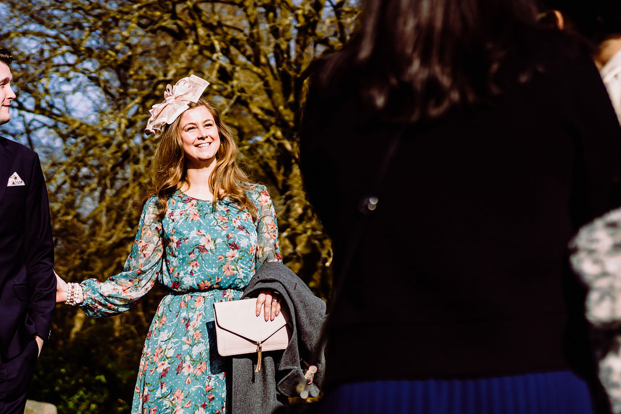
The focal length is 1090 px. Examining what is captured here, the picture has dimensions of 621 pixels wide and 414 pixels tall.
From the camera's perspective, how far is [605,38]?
2.56 m

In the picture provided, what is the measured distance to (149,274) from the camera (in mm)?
5330

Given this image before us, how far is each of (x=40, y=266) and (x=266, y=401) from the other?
1188 millimetres

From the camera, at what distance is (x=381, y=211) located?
6.12 ft

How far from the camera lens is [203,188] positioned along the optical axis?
549 centimetres

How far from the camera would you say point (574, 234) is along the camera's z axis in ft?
6.22

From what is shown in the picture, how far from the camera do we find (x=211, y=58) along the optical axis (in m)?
14.5

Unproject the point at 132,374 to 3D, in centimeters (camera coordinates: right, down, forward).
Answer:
(-302, 284, 1873)

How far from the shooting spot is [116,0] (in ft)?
47.2

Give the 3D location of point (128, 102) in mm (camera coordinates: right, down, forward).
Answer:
(-2341, -1347, 14046)

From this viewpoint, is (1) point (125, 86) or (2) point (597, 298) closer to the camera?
(2) point (597, 298)

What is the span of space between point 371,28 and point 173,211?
351 cm

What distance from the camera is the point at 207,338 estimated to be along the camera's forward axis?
5.13 meters

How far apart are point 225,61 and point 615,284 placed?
41.8 feet

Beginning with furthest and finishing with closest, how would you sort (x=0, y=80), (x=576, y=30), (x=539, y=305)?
(x=0, y=80)
(x=576, y=30)
(x=539, y=305)

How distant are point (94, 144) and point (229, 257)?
883 cm

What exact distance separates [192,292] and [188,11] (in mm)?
9985

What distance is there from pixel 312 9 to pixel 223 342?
10.3 meters

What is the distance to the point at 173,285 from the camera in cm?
527

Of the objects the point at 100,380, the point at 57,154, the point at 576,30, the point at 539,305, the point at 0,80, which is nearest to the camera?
the point at 539,305

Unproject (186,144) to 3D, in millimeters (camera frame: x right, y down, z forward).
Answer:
(-619, -311, 5445)

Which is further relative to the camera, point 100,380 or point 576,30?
point 100,380

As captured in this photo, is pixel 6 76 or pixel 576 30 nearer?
pixel 576 30
